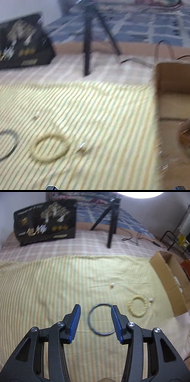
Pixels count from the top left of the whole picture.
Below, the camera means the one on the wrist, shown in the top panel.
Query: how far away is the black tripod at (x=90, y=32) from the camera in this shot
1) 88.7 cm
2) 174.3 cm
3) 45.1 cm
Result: 3
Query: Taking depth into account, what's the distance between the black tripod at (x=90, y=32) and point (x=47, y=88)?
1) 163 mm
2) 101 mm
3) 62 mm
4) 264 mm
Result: 1
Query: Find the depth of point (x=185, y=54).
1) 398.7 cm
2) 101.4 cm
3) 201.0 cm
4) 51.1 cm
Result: 4
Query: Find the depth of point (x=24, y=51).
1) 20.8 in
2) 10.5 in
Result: 1
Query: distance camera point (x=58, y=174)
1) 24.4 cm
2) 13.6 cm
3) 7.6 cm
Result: 1
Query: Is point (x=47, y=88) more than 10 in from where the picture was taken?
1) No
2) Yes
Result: 2
